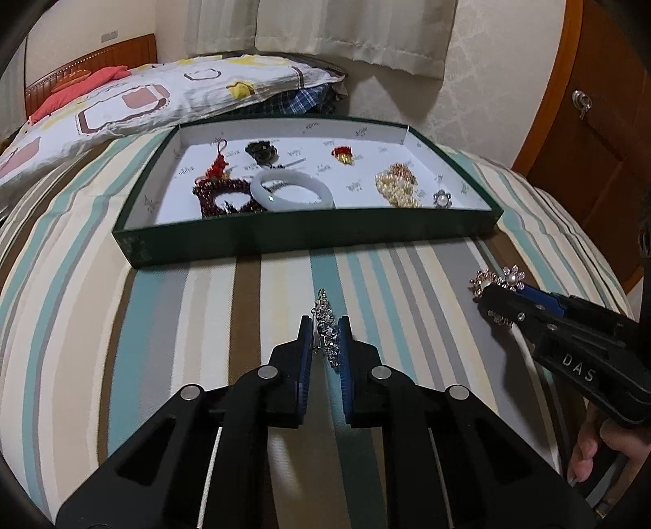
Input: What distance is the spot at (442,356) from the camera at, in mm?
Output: Judging by eye, the spot at (442,356) is 134 mm from the camera.
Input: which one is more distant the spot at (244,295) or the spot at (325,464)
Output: Out of the spot at (244,295) and the spot at (325,464), the one further from the camera is the spot at (244,295).
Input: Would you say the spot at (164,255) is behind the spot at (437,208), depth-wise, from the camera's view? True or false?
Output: False
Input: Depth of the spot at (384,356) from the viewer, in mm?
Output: The distance from the camera to the spot at (384,356) is 131 mm.
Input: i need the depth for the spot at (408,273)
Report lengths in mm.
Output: Relative to the camera, the spot at (408,273) sits at a depth of 175 mm.
